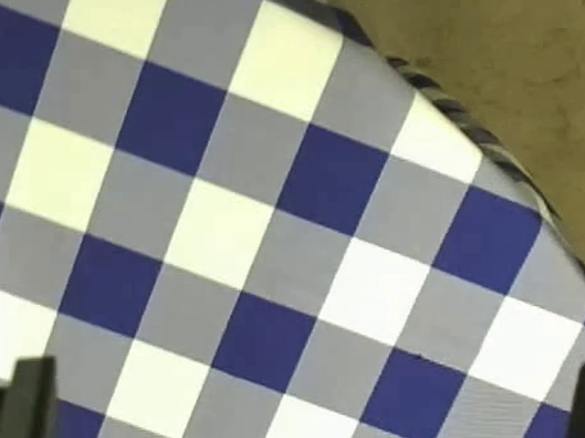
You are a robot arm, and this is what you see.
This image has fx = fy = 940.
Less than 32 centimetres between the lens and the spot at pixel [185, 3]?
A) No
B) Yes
A)
